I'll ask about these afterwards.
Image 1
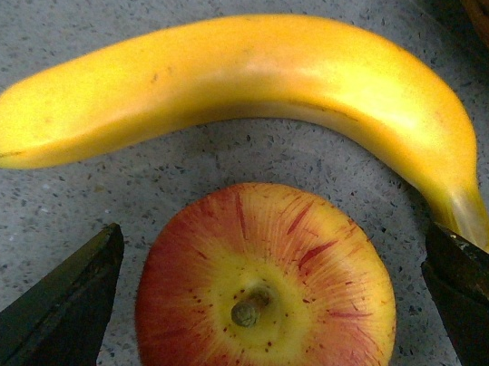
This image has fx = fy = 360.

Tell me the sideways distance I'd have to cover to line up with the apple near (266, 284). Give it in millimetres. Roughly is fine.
left: 2 mm

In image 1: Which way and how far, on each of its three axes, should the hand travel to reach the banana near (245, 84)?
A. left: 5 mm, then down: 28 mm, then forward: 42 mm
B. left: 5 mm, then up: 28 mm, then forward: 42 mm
B

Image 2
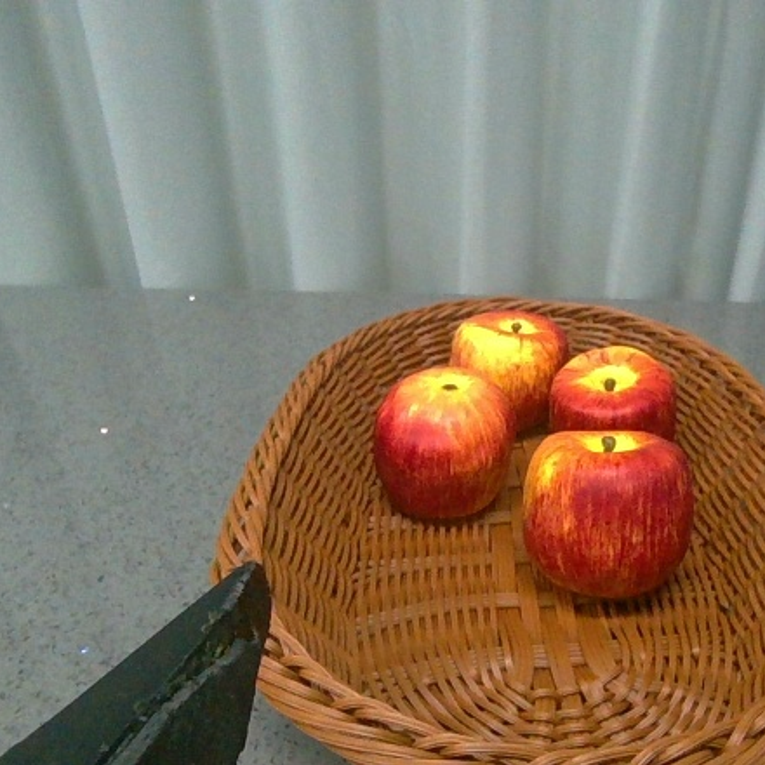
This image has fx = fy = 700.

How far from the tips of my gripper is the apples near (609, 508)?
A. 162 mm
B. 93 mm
A

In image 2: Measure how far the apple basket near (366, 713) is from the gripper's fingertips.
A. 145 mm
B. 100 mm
B

